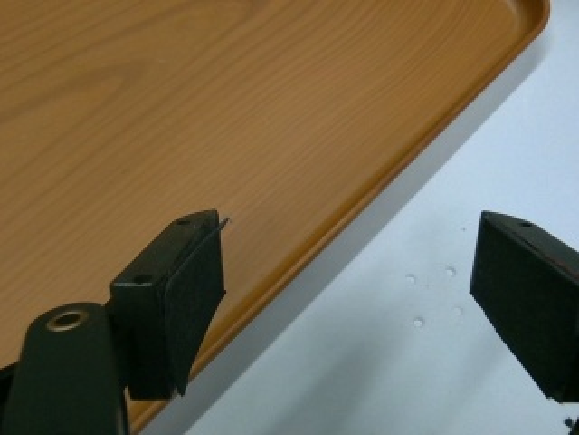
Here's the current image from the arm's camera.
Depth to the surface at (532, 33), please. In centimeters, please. 17.3 centimeters.
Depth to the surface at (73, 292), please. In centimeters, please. 14.2 centimeters.
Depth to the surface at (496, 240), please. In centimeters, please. 8.8 centimeters.
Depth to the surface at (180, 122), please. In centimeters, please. 16.9 centimeters.
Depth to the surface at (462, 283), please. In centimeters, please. 14.0 centimeters.
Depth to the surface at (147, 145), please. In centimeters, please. 16.5 centimeters.
